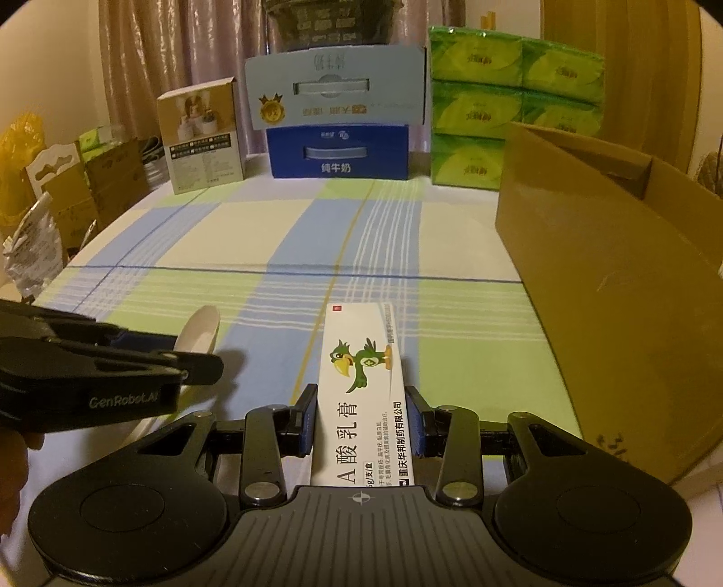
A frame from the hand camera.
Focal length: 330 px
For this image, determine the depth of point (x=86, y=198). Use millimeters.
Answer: 822
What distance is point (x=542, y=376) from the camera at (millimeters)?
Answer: 206
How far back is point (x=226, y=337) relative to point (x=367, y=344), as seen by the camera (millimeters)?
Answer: 95
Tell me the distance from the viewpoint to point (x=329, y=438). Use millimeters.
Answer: 118
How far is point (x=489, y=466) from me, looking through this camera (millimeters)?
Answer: 146
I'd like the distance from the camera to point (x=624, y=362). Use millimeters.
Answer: 129
